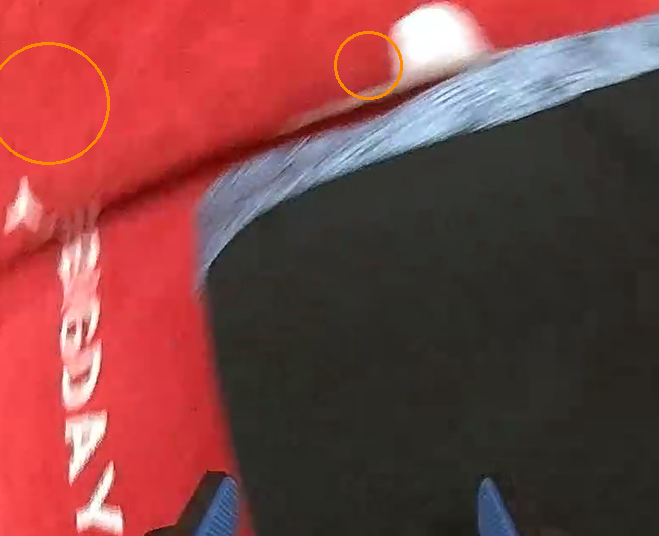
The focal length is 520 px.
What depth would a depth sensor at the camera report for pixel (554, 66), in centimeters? 22.5 cm
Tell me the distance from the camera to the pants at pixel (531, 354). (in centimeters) 16.6 cm
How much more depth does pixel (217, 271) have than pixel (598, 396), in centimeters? 8.4 cm
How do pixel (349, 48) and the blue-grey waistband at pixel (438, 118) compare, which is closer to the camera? the blue-grey waistband at pixel (438, 118)
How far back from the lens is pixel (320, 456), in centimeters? 17.2 cm
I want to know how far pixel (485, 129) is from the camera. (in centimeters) 22.1 cm
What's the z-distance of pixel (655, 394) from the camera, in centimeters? 14.3 cm
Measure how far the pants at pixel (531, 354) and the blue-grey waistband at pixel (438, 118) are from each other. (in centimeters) 11.8 cm
